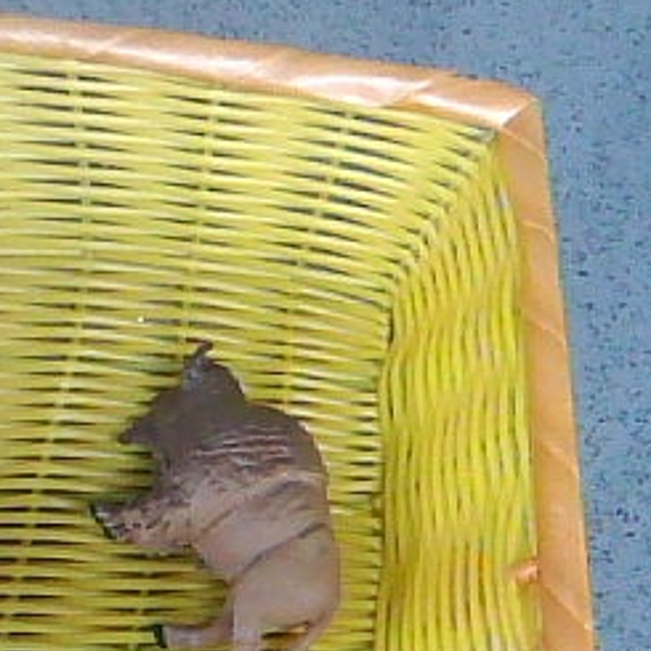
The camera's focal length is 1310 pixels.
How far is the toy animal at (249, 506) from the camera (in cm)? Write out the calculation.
True size ≈ 5.1 cm
Edge pixels: (158, 554), (326, 466)
Size in the image = √((326 - 158)² + (554 - 466)²) = 190 px
Distance = focal length × true size / size in the image = 1310 × 5.1 / 190 = 35.2 cm
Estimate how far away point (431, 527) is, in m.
0.361
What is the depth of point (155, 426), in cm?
36.8
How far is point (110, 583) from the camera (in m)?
0.359
